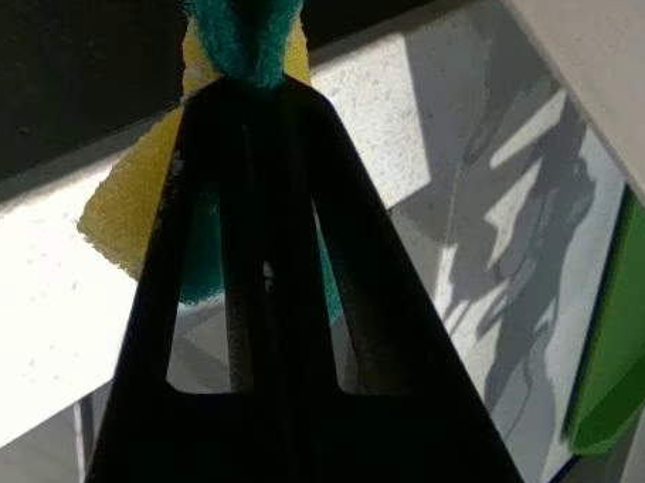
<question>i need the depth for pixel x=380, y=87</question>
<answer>The camera sees pixel x=380, y=87 at a depth of 43.2 cm.</answer>
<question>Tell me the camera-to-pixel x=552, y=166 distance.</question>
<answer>The range from the camera to pixel x=552, y=166 is 66.1 cm.</answer>
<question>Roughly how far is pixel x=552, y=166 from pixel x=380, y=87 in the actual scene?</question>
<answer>The direct distance between pixel x=552, y=166 and pixel x=380, y=87 works out to 26.4 cm.</answer>
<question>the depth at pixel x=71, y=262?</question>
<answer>Along the camera's viewing axis, pixel x=71, y=262 is 32.4 cm out.</answer>
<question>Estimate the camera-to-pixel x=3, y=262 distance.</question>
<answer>The camera sees pixel x=3, y=262 at a depth of 29.9 cm.</answer>
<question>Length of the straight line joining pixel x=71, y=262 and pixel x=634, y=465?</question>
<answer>Straight-line distance, pixel x=71, y=262 to pixel x=634, y=465: 106.4 cm.</answer>
